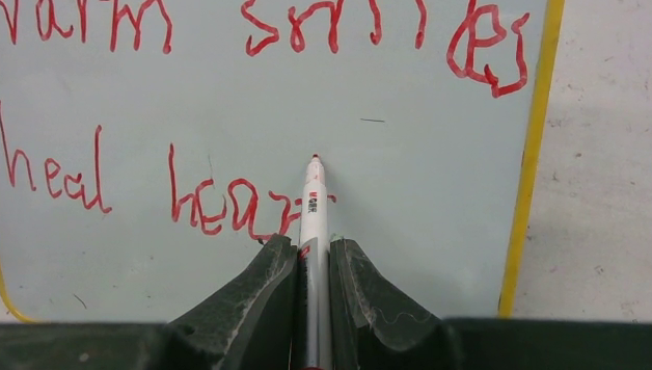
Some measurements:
Input: Find the depth of the white marker located at 313,243.
(a) 20.4 cm
(b) 14.3 cm
Output: b
Input: Find the depth of the spot at pixel 648,312.
(a) 14.5 cm
(b) 29.0 cm
Output: b
Input: Find the depth of the spot at pixel 397,131.
(a) 10.6 cm
(b) 20.3 cm
Output: b
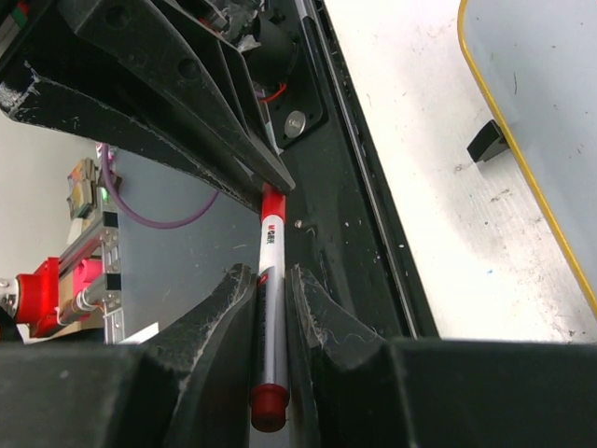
Input: Find the depth of the red end plug located at 270,408.
(a) 9.3 cm
(b) 36.7 cm
(c) 18.5 cm
Output: a
Input: Find the depth of the spot at pixel 423,66.
(a) 18.3 cm
(b) 34.2 cm
Output: b
Input: Find the depth of the spot at pixel 87,145.
(a) 512.0 cm
(b) 61.8 cm
(c) 253.0 cm
(d) 125.0 cm
Output: c
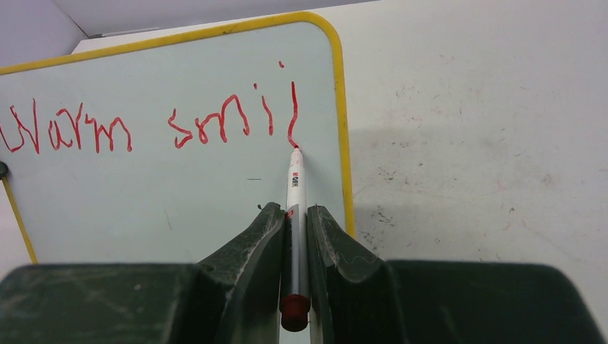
Input: Find the depth of the spot at pixel 330,249.
(a) 4.0 cm
(b) 1.9 cm
(c) 8.6 cm
(d) 0.9 cm
Output: c
Input: Find the depth of the spot at pixel 85,187.
(a) 27.9 cm
(b) 52.7 cm
Output: a
Input: Find the depth of the red marker located at 295,188.
(a) 15.4 cm
(b) 29.3 cm
Output: a
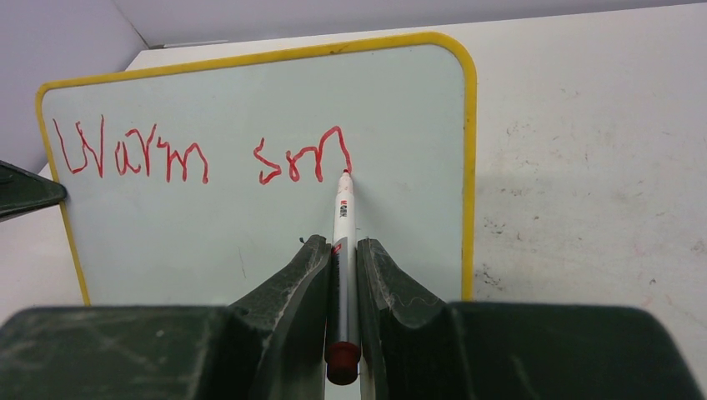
Input: Find the depth of the whiteboard located at 208,242.
(a) 43.2 cm
(b) 26.5 cm
Output: b
Input: Find the depth of the spot at pixel 374,301.
(a) 7.9 cm
(b) 2.0 cm
(c) 4.0 cm
Output: a
Input: Find the depth of the spot at pixel 669,157.
(a) 36.6 cm
(b) 64.6 cm
Output: a
